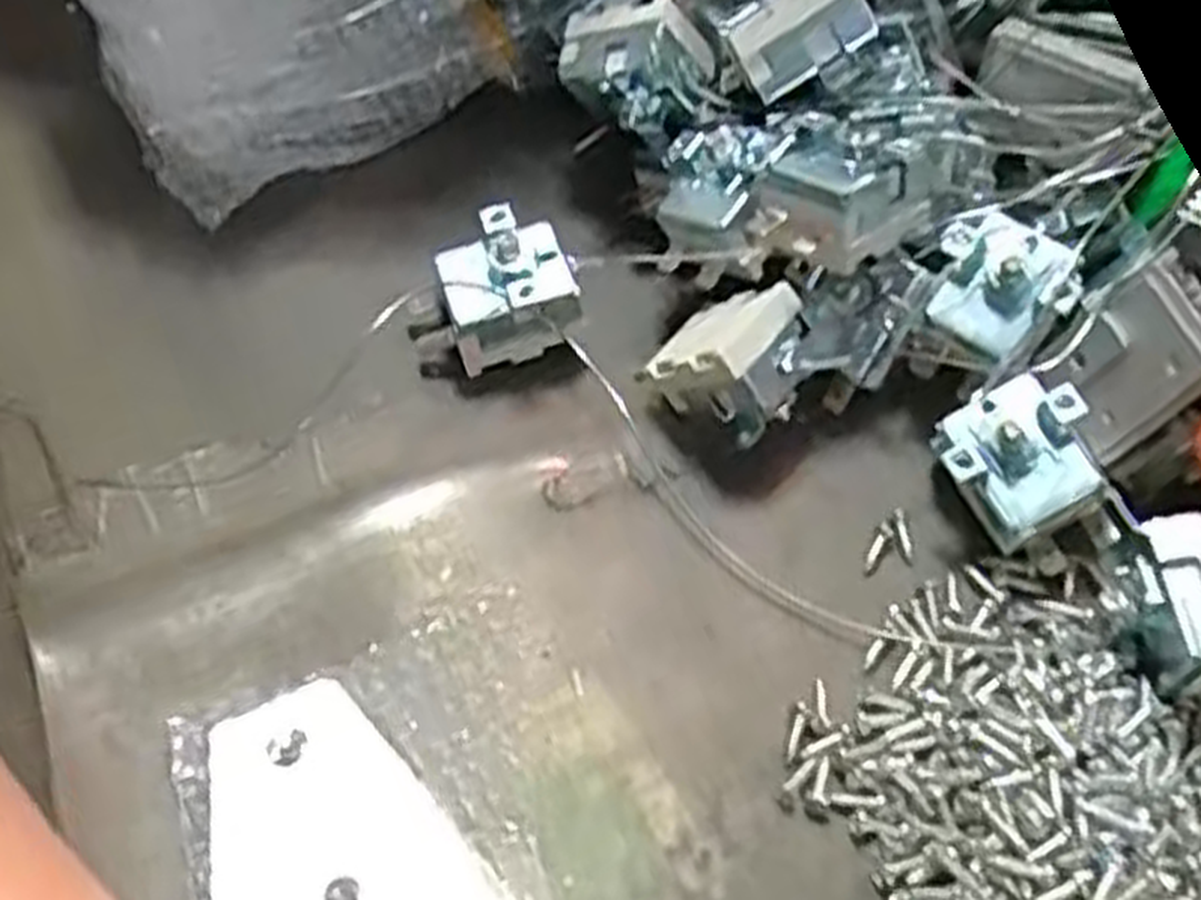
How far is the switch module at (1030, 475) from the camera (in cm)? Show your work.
Endpoints: (953, 483), (1088, 408)
True size ≈ 3.9 cm
Size in pixels = sqrt((1088 - 953)^2 + (483 - 408)^2) = 154 px
Focal length ≈ 1200 px
Distance = focal length * true size / size in pixels = 1200 * 3.9 / 154 = 30.4 cm
